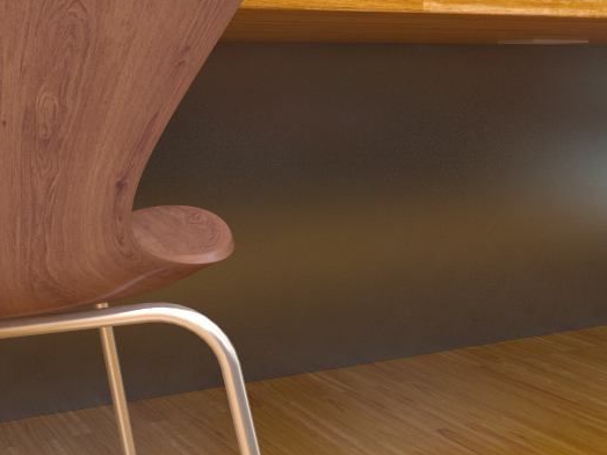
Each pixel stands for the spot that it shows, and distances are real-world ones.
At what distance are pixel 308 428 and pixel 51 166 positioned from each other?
98 cm

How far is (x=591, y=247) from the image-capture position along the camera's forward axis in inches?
79.5

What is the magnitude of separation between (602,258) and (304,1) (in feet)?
4.37

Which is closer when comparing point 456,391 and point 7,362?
point 7,362

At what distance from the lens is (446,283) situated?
1870 mm

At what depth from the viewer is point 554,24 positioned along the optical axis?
1.15 metres

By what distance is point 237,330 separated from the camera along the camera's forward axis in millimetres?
1689

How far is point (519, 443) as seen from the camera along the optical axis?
4.61 feet

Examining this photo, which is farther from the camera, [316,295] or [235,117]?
[316,295]

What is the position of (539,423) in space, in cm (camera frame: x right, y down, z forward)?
(34, 29, 149)

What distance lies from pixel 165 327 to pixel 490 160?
26.6 inches

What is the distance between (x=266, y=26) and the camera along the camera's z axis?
3.77 feet

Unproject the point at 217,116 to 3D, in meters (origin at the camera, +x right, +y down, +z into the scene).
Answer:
(-0.13, -0.17, 1.63)

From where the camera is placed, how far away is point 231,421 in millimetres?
1517

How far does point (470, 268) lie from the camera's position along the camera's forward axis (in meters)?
1.89

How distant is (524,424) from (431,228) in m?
0.47

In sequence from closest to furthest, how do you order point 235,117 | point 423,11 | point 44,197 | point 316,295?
point 44,197 < point 423,11 < point 235,117 < point 316,295

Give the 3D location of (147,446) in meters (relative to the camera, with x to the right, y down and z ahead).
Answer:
(-0.21, 0.30, 1.42)

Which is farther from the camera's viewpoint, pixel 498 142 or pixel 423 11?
pixel 498 142

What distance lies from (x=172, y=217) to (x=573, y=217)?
135 cm

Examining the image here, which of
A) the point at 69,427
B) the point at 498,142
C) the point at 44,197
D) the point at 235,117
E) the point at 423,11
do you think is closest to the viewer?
the point at 44,197

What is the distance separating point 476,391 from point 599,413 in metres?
0.20

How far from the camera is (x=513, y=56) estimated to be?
1874mm
